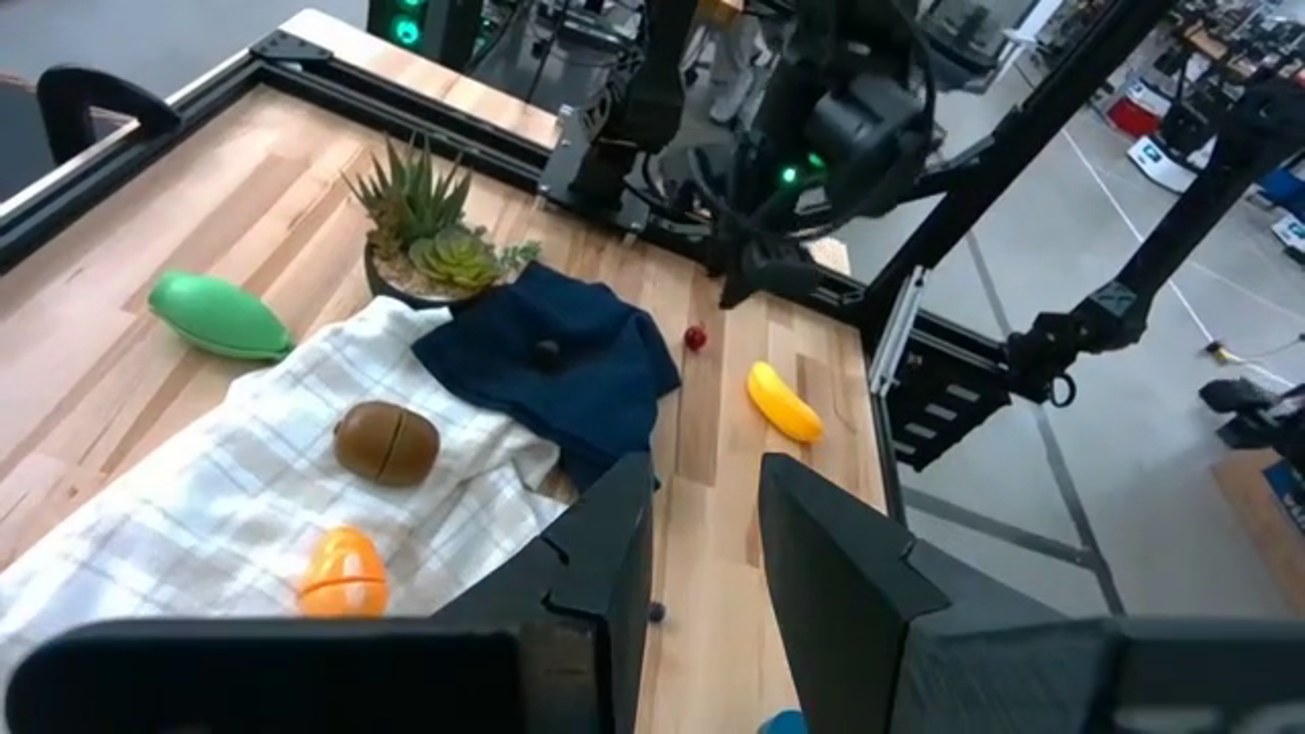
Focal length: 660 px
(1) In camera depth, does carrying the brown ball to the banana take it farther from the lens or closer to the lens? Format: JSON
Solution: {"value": "farther"}
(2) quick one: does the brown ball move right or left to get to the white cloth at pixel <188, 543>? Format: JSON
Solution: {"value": "left"}
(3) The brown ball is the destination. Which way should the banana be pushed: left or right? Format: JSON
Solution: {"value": "left"}
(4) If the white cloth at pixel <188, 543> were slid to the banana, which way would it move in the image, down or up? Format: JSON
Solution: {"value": "up"}
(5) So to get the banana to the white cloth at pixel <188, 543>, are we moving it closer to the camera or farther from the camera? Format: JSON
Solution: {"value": "closer"}
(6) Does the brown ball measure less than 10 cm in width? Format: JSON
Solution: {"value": true}
